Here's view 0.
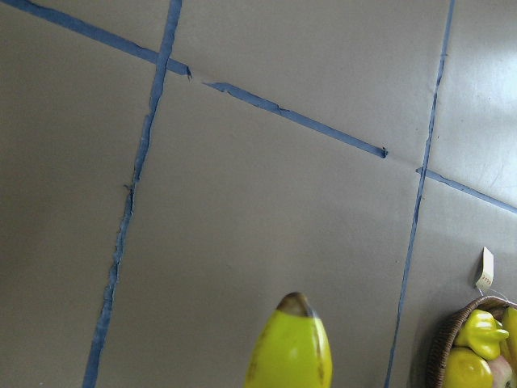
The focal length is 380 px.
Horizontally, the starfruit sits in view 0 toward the right.
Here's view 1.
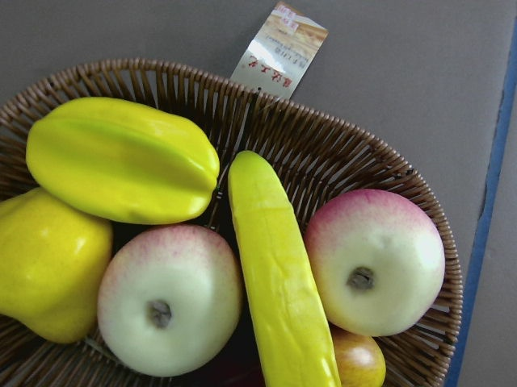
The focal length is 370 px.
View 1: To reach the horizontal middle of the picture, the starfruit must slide right.
